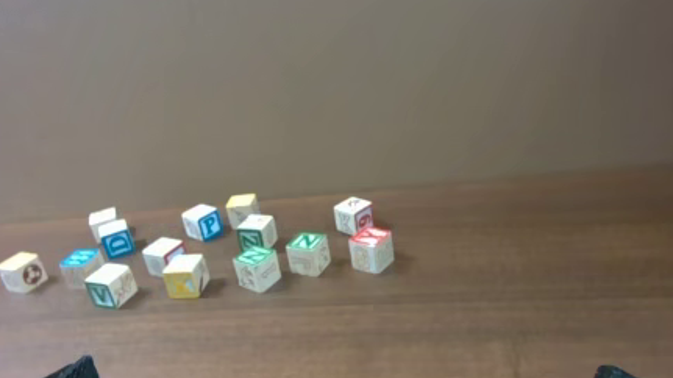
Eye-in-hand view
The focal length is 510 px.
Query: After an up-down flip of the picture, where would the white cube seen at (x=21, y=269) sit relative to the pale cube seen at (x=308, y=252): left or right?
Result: left
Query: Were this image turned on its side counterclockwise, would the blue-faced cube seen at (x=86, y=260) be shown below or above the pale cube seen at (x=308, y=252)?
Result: below
